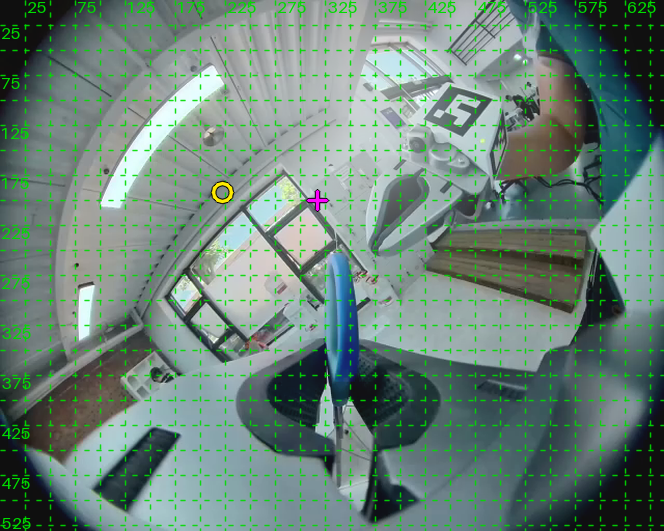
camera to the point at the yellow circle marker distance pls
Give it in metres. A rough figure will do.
Along the camera's viewing axis, the point at the yellow circle marker is 2.4 m out.
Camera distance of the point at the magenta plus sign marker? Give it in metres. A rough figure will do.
The point at the magenta plus sign marker sits 2.4 m from the camera.
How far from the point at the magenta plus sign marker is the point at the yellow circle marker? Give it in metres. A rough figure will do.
A string stretched from the point at the yellow circle marker to the point at the magenta plus sign marker would measure 1.8 m.
